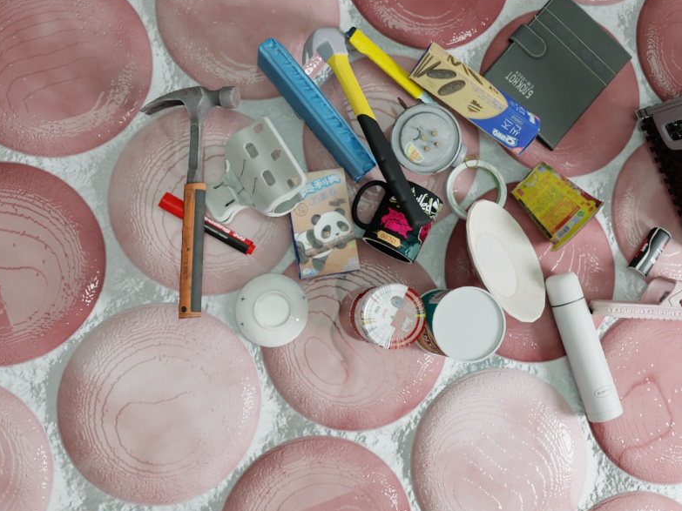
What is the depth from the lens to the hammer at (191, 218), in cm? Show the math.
Edge pixels: (223, 86), (181, 318)
Real span across the line of sight: about 31.9 cm
Span in the image = sqrt((223 - 181)^2 + (318 - 86)^2) = 236 px
Focal length: about 800 px
Depth = focal length * real span / span in the image = 800 * 31.9 / 236 = 108.1 cm
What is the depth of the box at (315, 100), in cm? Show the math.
Edge pixels: (261, 44), (366, 174)
Real span across the line of sight: about 23.8 cm
Span in the image = sqrt((366 - 261)^2 + (174 - 44)^2) = 167 px
Depth = focal length * real span / span in the image = 800 * 23.8 / 167 = 114.0 cm
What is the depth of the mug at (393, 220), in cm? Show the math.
Edge pixels: (354, 195), (429, 233)
Real span across the line of sight: about 11.9 cm
Span in the image = sqrt((429 - 354)^2 + (233 - 195)^2) = 84 px
Depth = focal length * real span / span in the image = 800 * 11.9 / 84 = 113.3 cm
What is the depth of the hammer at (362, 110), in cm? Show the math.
Edge pixels: (320, 28), (416, 232)
Real span across the line of sight: about 31.5 cm
Span in the image = sqrt((416 - 320)^2 + (232 - 28)^2) = 225 px
Depth = focal length * real span / span in the image = 800 * 31.5 / 225 = 112.0 cm
